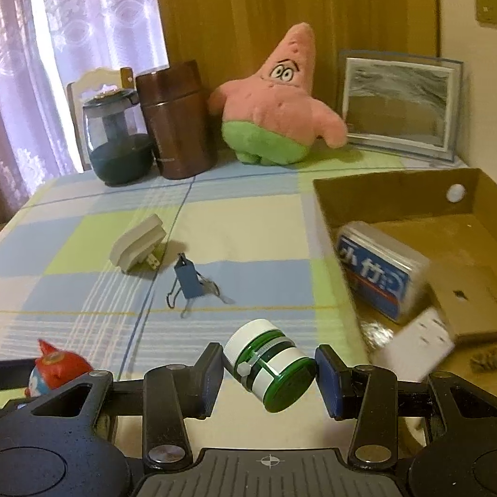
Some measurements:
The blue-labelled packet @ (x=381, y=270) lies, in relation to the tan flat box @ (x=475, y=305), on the left side of it in the image.
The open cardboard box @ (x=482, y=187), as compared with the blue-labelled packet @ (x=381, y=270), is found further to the right in the image.
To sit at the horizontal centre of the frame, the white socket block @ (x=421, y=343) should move left.
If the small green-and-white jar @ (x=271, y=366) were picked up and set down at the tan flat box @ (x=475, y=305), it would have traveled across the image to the right.
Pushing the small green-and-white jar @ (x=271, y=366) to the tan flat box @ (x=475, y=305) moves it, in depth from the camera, farther
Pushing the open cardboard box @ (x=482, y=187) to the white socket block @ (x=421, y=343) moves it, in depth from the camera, closer
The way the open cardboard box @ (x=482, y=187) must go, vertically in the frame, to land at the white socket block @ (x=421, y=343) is down.
